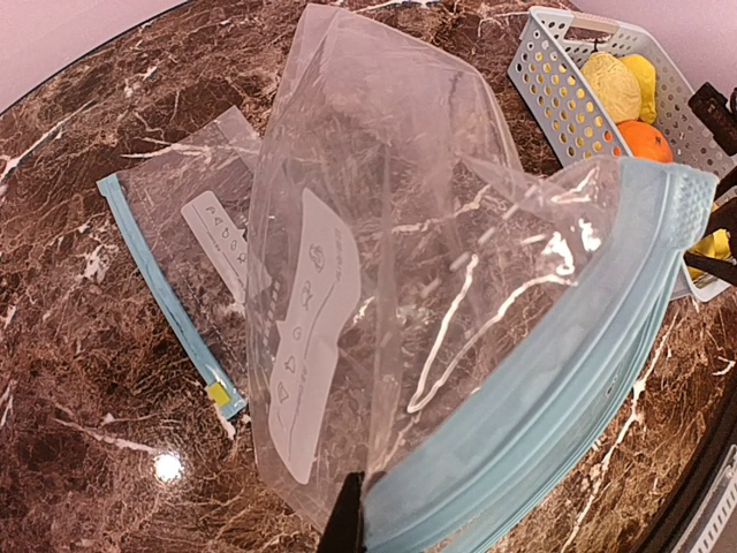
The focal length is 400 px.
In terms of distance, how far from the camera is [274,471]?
226mm

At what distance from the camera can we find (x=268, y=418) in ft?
0.775

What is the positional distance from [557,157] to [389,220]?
0.597 feet

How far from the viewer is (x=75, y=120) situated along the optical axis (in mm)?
281

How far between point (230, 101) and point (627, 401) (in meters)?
0.422

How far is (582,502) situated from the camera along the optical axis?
9.42 inches

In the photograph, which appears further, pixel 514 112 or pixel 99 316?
pixel 514 112

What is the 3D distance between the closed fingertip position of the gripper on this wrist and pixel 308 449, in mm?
155

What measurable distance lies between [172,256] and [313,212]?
4.21 inches

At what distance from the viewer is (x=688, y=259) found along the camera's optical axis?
23.2 cm

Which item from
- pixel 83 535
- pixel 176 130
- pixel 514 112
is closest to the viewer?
pixel 83 535

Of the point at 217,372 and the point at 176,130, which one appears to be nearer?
the point at 217,372

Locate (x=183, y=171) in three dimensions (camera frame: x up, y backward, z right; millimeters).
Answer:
(82, -278, -135)

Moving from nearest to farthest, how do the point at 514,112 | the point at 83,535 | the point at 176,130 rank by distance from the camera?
the point at 83,535
the point at 176,130
the point at 514,112

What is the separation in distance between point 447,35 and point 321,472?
42.6 cm

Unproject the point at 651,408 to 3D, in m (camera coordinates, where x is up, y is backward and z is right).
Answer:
(-0.115, -0.269, 0.259)

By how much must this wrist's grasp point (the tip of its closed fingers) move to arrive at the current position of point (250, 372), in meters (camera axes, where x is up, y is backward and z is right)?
(-0.007, -0.150, -0.072)

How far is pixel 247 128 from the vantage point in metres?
0.296

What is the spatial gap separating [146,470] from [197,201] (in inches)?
7.58

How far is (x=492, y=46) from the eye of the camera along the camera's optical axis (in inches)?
14.59

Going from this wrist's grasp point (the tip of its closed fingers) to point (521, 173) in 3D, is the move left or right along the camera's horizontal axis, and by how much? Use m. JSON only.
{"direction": "right", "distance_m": 0.141}

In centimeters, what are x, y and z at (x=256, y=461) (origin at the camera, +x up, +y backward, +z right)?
(-11.6, -22.6, -6.5)

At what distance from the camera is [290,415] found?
239 millimetres

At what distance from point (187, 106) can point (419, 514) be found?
33.9cm

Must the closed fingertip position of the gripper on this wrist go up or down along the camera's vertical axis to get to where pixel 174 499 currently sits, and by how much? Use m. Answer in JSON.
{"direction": "down", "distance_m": 0.090}

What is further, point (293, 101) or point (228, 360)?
point (293, 101)

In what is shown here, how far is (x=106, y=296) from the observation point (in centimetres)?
24.3
